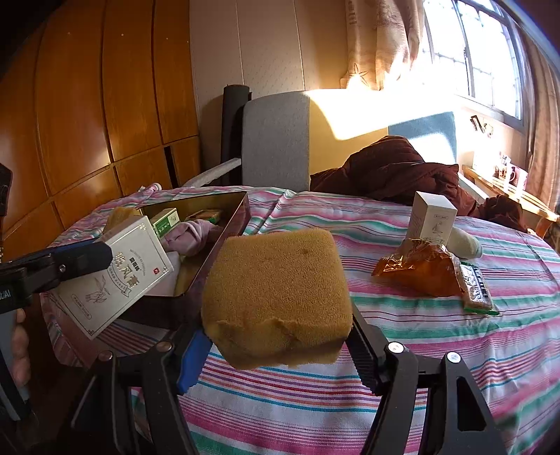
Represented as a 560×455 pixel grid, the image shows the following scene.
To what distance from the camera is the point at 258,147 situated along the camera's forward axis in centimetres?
102.5

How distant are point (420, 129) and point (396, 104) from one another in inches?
6.23

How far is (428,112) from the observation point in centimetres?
66.9

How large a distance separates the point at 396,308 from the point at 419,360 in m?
0.16

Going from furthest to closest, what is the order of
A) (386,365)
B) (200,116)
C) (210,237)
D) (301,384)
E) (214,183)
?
1. (200,116)
2. (214,183)
3. (210,237)
4. (301,384)
5. (386,365)

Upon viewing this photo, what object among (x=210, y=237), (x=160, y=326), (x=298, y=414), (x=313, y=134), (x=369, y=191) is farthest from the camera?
(x=313, y=134)

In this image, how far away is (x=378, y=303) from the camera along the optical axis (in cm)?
21.4

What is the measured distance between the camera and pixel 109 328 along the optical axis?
0.20m

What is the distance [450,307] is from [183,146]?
1.52 meters

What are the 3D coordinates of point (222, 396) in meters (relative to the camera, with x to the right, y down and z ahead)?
(-0.046, 0.121, 0.139)

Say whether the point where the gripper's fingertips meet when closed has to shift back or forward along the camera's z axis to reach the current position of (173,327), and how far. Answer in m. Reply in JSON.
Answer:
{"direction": "forward", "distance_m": 0.066}

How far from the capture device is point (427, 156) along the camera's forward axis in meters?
0.75

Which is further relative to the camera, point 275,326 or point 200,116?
point 200,116

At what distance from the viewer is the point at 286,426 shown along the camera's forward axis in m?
0.12

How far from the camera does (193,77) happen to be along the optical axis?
1.11 metres

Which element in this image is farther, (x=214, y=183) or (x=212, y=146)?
(x=212, y=146)

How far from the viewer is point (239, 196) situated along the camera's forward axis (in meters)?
0.39

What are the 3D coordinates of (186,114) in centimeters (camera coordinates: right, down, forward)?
(-63.7, -90.4, 117.7)

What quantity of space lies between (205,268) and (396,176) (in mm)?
404

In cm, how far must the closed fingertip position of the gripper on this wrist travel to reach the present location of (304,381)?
7.9

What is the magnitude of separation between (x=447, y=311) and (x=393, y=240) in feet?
0.51

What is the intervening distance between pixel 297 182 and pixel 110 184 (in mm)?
951

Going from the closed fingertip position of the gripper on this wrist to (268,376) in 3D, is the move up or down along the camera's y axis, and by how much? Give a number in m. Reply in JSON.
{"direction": "down", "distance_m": 0.071}

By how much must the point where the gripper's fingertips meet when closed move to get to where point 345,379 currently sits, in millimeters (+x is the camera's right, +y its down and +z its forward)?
(53, 73, 17)

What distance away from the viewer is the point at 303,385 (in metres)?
0.15

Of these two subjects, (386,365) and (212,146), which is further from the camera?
(212,146)

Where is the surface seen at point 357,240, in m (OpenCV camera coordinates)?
(0.122, -0.008, 0.322)
